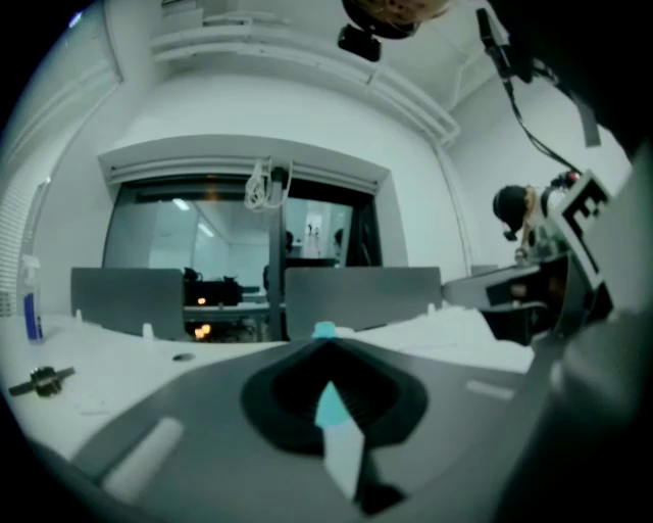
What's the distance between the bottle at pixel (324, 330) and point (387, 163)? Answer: around 127.6 cm
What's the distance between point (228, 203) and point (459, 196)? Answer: around 239.3 cm
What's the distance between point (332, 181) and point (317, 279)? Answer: around 83.1 cm
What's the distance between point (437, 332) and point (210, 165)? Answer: around 141.5 cm
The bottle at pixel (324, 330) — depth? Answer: around 19.7 cm
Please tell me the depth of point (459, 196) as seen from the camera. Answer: around 139.7 cm
